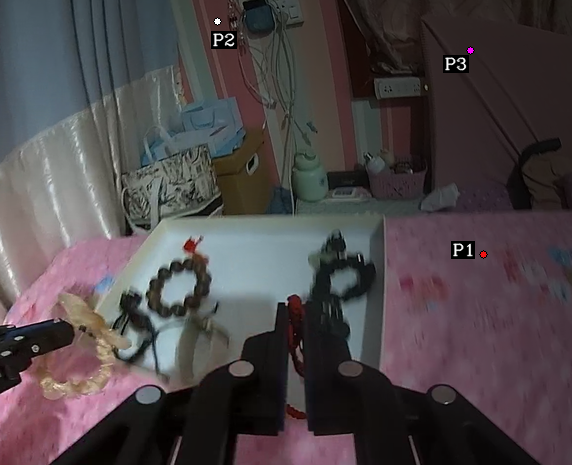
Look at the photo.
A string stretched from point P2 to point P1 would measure 96.1 centimetres.
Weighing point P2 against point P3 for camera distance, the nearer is point P3.
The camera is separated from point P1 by 29.9 centimetres.
